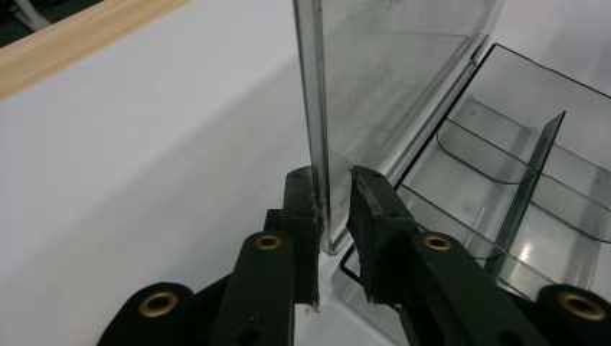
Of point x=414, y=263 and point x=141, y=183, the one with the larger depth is point x=141, y=183.
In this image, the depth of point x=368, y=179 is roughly 96 millimeters.
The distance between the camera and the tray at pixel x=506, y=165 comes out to 205 millimeters.
